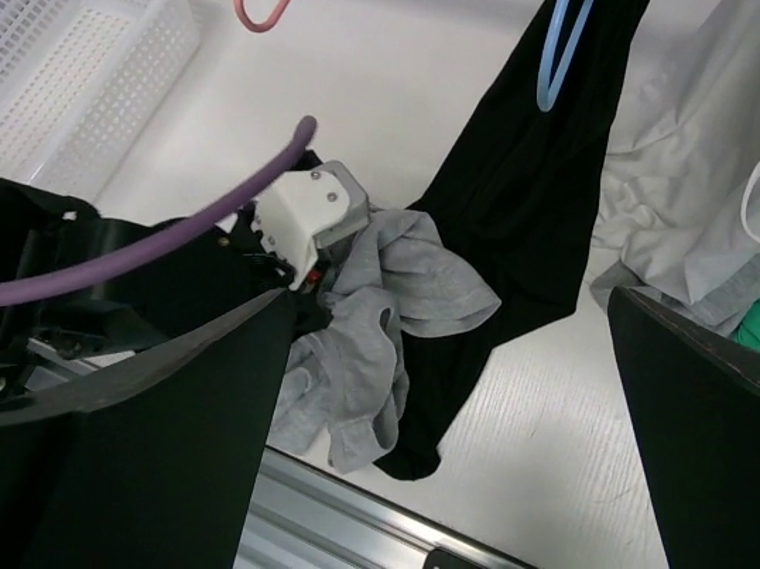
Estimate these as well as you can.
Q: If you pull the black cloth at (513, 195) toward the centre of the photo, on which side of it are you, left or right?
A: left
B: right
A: A
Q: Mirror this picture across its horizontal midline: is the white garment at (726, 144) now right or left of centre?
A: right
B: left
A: A
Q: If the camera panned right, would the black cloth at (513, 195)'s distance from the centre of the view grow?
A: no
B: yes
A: A
